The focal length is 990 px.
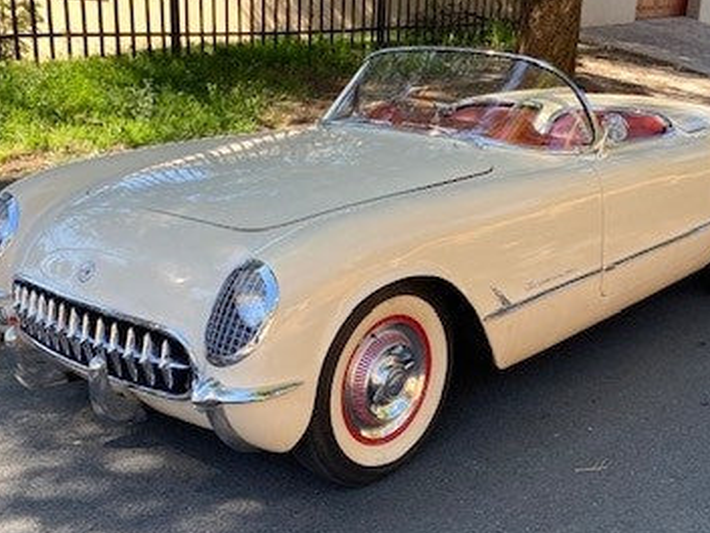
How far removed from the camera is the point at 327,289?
2974 mm

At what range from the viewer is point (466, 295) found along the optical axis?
134 inches

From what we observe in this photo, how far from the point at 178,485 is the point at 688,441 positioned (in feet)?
6.18

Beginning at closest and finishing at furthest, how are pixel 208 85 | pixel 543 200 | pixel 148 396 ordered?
1. pixel 148 396
2. pixel 543 200
3. pixel 208 85

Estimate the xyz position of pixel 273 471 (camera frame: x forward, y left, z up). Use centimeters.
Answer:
(347, 29, -72)

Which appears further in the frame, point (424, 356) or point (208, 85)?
point (208, 85)

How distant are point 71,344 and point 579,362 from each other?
2247 millimetres

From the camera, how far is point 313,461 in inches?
127

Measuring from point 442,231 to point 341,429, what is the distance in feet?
2.42

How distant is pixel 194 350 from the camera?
2.94m

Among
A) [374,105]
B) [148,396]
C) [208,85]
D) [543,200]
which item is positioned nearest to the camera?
[148,396]

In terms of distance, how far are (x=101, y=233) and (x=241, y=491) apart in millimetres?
979

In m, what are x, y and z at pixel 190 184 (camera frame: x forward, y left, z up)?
(3.62, 0.59, 0.29)

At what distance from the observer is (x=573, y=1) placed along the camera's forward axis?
10956 mm

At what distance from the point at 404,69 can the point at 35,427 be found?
221 cm

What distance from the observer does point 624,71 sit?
45.4 ft

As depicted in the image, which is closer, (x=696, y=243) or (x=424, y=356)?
(x=424, y=356)

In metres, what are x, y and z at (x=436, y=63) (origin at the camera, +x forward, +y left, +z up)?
(4.48, -0.37, 0.91)

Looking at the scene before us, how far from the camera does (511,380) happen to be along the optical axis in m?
4.21

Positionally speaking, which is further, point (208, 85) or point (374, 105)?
point (208, 85)

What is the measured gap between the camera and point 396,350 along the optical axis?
336 cm

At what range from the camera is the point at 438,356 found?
3.51 metres

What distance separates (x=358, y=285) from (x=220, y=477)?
0.90 m
